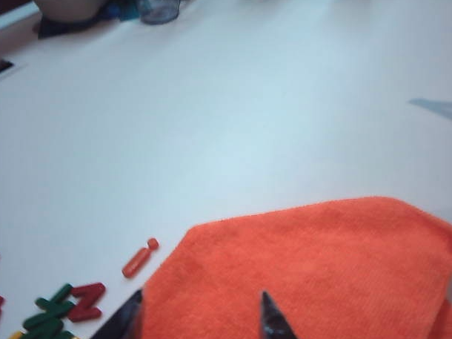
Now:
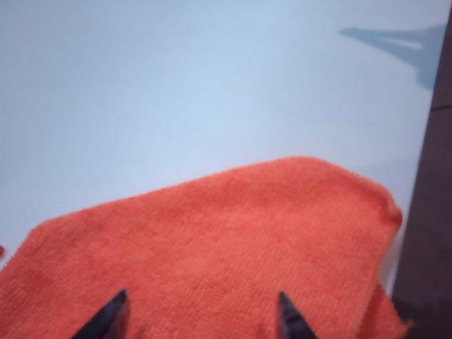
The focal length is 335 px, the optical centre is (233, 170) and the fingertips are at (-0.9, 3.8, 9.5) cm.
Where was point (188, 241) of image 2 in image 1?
[297, 250]
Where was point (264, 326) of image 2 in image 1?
[361, 312]
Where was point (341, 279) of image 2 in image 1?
[418, 288]
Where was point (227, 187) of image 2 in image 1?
[324, 214]
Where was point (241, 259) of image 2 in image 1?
[340, 266]
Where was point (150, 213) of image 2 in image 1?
[269, 227]
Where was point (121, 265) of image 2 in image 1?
[251, 260]
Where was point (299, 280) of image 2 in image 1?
[386, 285]
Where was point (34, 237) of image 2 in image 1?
[190, 234]
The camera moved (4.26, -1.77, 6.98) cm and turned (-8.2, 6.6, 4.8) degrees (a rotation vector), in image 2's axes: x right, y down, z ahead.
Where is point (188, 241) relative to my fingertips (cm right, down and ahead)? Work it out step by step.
Same point in image 1: (297, 250)
Lens distortion: small
Without the rotation = (297, 250) rotated by (8.2, -6.6, -4.8) degrees = (261, 196)
Disparity in x = 261 − 188 = 73 px
Pixels from centre = 261 − 233 = 28 px
Depth = (focal length × move right − pixels from centre × move ahead) ÷ disparity = (335 × 4.26 − 28 × 6.98) ÷ 73 = (1427.1 − 195.44) ÷ 73 = 1231.66 ÷ 73 = 16.9 cm
Right of the camera = (x − centre x) × depth ÷ focal length = (188 − 233) × 16.9 ÷ 335 = -2.3 cm
Down from the camera = (y − centre y) × depth ÷ focal length = (241 − 170) × 16.9 ÷ 335 = 3.6 cm
Offset = (right, down, depth) − fingertips = (-2.3, 3.6, 16.9) − (-0.9, 3.8, 9.5) = (-1.4, -0.2, 7.4) cm
If I closed now, would that point be between the fingertips? no
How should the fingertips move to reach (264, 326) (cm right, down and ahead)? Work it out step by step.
Same point in image 1: (361, 312)
Lens distortion: small
Without the rotation = (361, 312) rotated by (8.2, -6.6, -4.8) degrees = (322, 246)
Disparity in y = 246 − 326 = -80 px
Pixels from centre = 246 − 170 = 76 px
Depth = (focal length × move down − pixels from centre × move ahead) ÷ disparity = (335 × (-1.77) − 76 × 6.98) ÷ (-80) = (-592.95 − 530.48) ÷ (-80) = -1123.43 ÷ (-80) = 14.0 cm
Right of the camera = (x − centre x) × depth ÷ focal length = (264 − 233) × 14.0 ÷ 335 = 1.3 cm
Down from the camera = (y − centre y) × depth ÷ focal length = (326 − 170) × 14.0 ÷ 335 = 6.5 cm
Offset = (right, down, depth) − fingertips = (1.3, 6.5, 14.0) − (-0.9, 3.8, 9.5) = (2.2, 2.7, 4.5) cm
If I closed now, would that point be between the fingertips? no
